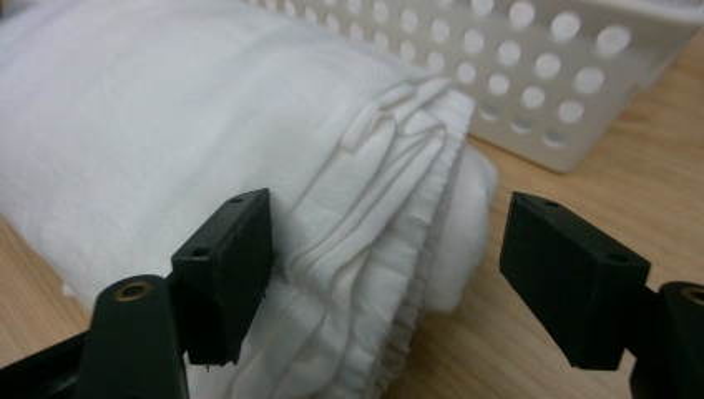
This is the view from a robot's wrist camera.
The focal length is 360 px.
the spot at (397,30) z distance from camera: 16 centimeters
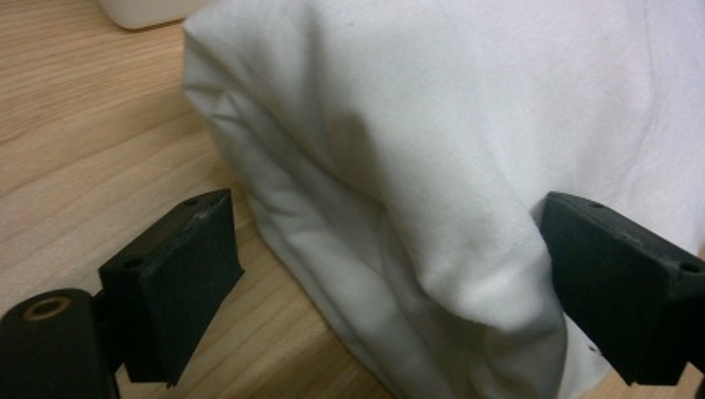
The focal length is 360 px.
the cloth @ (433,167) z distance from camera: 6 centimeters
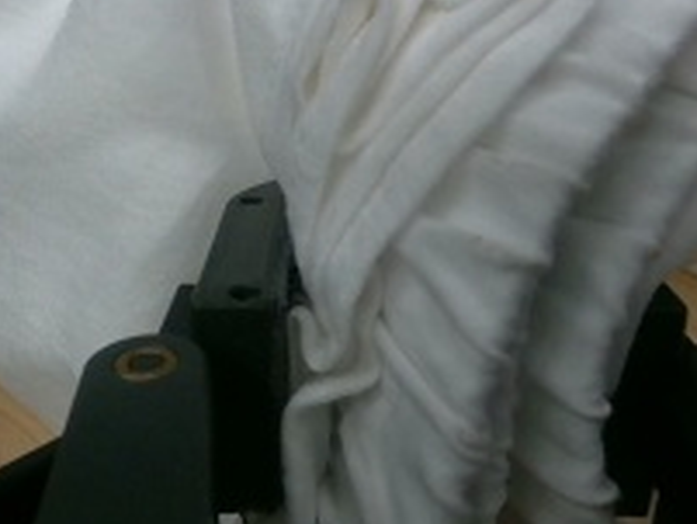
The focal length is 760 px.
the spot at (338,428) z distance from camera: 8 centimeters
